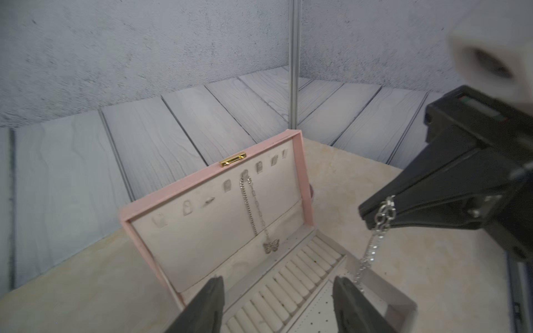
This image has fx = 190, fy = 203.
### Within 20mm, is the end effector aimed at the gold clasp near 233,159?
No.

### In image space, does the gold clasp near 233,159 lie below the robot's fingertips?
No.

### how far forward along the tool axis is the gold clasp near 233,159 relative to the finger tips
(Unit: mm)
Approximately 139mm.

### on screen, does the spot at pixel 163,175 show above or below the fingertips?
Above.

